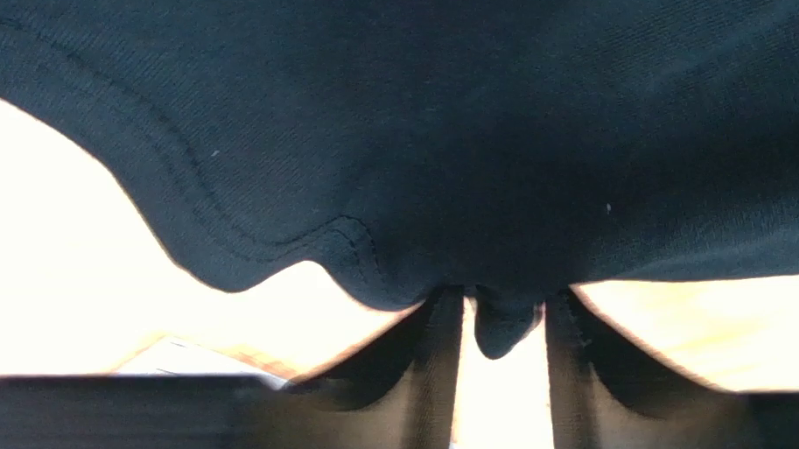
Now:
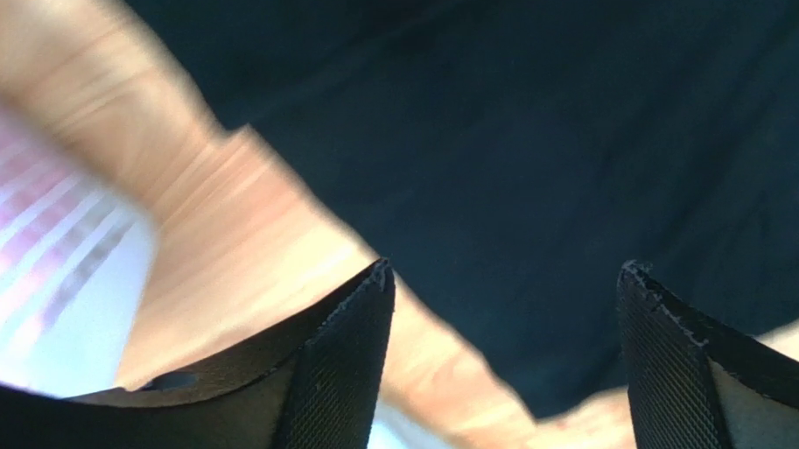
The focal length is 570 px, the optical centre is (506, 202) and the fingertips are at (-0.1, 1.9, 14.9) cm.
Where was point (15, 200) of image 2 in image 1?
out of view
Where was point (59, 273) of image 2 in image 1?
out of view
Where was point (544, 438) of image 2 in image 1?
[522, 422]
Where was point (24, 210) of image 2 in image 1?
out of view
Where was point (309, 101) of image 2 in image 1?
out of view
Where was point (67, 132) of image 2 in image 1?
out of view
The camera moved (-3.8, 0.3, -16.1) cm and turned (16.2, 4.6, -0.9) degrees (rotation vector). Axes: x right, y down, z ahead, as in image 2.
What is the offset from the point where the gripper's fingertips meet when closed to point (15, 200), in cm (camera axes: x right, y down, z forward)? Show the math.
Match in image 1: out of view, so can't triangulate
Depth by eye ≈ 20.6 cm
Right of the camera ≈ -18.0 cm
Down from the camera ≈ -0.1 cm
From the fingertips = (right, down, depth) - fingertips = (-18.0, -0.1, 20.6) - (-0.1, 1.9, 14.9) = (-17.9, -2.0, 5.7) cm
Between the fingers? no
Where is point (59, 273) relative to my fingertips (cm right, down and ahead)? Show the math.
Match in image 1: out of view, so can't triangulate
Depth by eye ≈ 20.4 cm
Right of the camera ≈ -16.3 cm
Down from the camera ≈ 2.6 cm
From the fingertips = (right, down, depth) - fingertips = (-16.3, 2.6, 20.4) - (-0.1, 1.9, 14.9) = (-16.2, 0.7, 5.5) cm
Between the fingers? no
